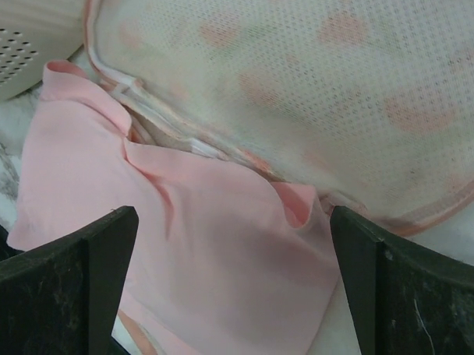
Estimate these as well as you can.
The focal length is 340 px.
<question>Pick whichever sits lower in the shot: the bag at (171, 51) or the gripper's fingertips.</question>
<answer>the gripper's fingertips</answer>
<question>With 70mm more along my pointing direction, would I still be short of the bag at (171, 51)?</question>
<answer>yep</answer>
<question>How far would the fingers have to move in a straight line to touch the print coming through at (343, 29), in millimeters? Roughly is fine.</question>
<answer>around 102mm</answer>
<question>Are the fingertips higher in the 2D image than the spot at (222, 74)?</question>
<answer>nope</answer>
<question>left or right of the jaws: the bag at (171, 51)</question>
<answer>left</answer>
